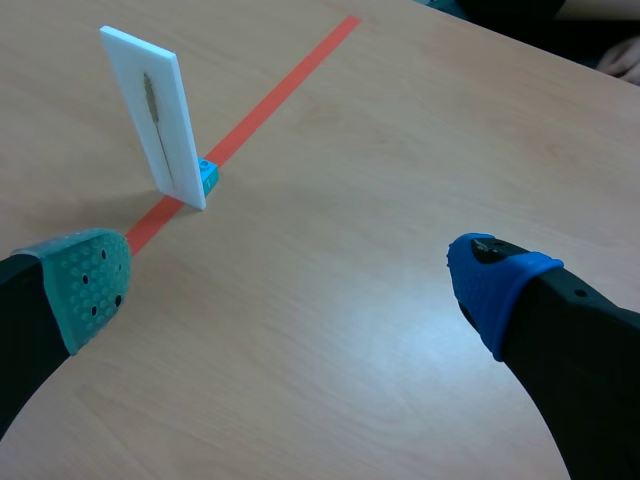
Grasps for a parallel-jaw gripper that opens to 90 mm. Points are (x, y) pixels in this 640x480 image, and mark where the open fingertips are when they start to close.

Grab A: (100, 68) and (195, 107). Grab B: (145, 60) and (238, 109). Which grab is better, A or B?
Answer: A

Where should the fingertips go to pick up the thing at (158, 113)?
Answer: [[93, 66], [206, 107]]

